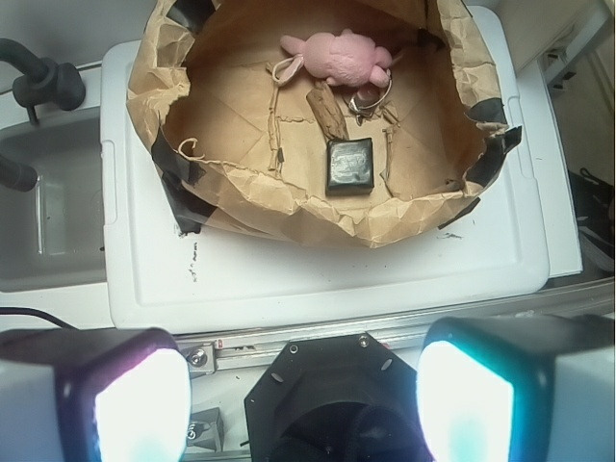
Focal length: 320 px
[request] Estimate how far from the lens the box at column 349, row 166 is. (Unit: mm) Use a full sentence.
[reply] Looking through the camera, the box at column 349, row 166 is about 275 millimeters away.
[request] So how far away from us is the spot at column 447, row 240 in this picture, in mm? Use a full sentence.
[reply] The spot at column 447, row 240 appears at a camera distance of 293 millimeters.
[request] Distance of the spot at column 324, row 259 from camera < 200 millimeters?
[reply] No.
